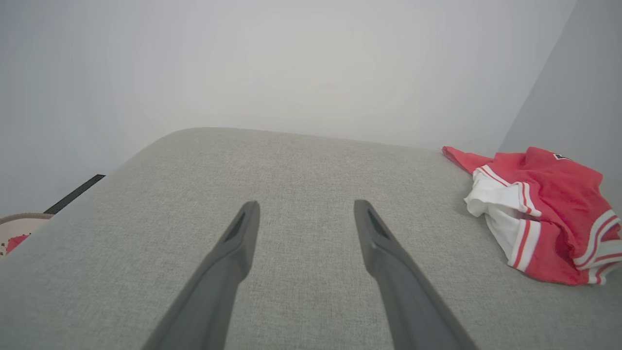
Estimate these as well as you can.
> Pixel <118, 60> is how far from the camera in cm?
66.0cm
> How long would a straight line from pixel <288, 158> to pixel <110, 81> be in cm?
67.7cm
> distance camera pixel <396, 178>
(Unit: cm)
35.5cm
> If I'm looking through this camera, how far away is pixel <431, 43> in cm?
59.5cm
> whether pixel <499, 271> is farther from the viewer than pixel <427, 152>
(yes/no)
no
